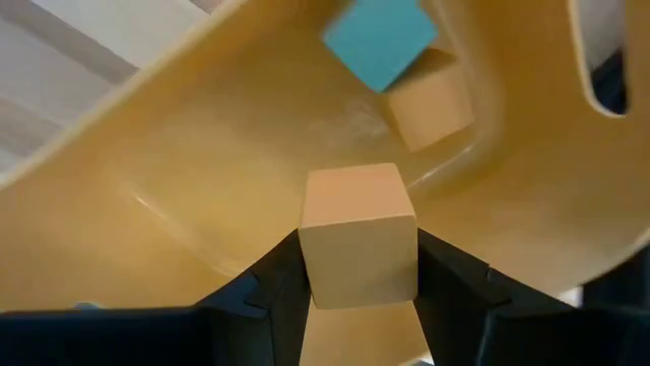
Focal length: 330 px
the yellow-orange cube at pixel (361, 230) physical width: 3.0 cm
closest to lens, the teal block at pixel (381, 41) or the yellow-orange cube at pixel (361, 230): the yellow-orange cube
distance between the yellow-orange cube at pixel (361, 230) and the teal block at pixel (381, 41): 6.9 cm
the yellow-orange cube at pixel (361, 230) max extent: 4.2 cm
